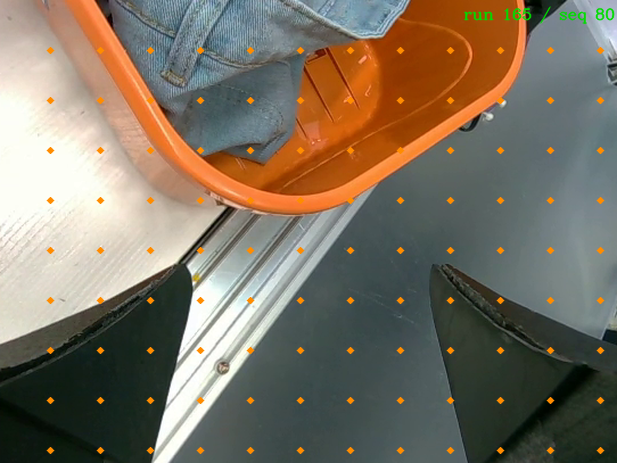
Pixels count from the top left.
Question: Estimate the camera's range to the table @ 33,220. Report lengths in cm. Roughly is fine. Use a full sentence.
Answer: The camera sees the table @ 33,220 at a depth of 31 cm.

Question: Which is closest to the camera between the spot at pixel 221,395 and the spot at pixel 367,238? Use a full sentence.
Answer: Weighing the spot at pixel 221,395 against the spot at pixel 367,238 for camera distance, the nearer is the spot at pixel 221,395.

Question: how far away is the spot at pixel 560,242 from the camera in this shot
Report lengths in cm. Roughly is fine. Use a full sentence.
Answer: By my estimate, the spot at pixel 560,242 is 59 cm from the camera.

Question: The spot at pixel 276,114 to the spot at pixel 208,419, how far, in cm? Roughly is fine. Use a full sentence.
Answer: The segment joining the spot at pixel 276,114 and the spot at pixel 208,419 has a length of 24 cm.

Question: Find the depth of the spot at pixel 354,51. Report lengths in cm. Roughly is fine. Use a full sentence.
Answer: The estimated depth of the spot at pixel 354,51 from the camera is 41 cm.

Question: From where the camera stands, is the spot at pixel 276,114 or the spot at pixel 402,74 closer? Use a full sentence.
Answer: For the spot at pixel 276,114 versus the spot at pixel 402,74, closer to the camera is the spot at pixel 276,114.

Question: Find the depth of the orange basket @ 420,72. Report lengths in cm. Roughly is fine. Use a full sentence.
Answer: The range from the camera to the orange basket @ 420,72 is 38 cm.

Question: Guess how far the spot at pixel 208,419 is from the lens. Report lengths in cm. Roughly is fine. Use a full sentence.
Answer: The z-distance from the camera to the spot at pixel 208,419 is 36 cm.

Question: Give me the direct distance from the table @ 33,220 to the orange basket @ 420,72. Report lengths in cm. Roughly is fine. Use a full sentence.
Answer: The 3D distance between the table @ 33,220 and the orange basket @ 420,72 comes to 32 cm.

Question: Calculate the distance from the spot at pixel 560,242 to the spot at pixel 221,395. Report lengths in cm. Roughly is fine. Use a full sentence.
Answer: The Euclidean distance from the spot at pixel 560,242 to the spot at pixel 221,395 measures 48 cm.

